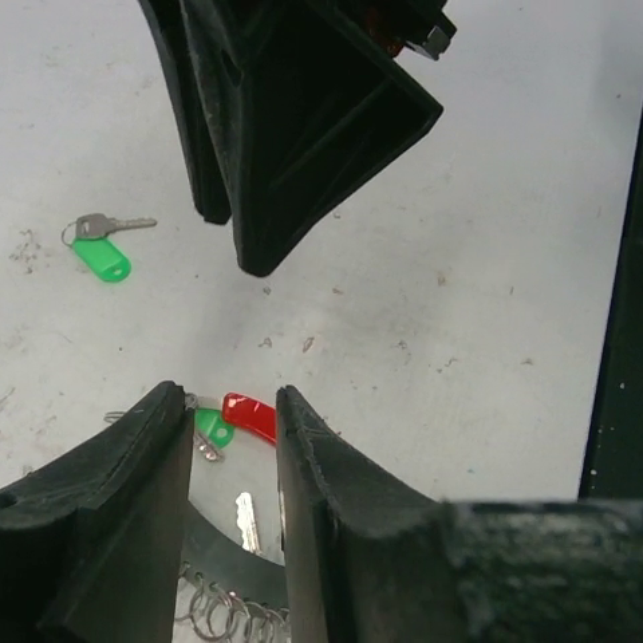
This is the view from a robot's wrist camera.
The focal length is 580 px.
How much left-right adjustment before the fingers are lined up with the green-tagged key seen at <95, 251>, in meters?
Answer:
0.096 meters to the left, roughly.
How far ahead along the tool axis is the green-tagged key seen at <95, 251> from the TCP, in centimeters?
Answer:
Estimated 19.4 centimeters.
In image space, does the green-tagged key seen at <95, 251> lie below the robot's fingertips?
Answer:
No.
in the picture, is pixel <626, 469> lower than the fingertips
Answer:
Yes.
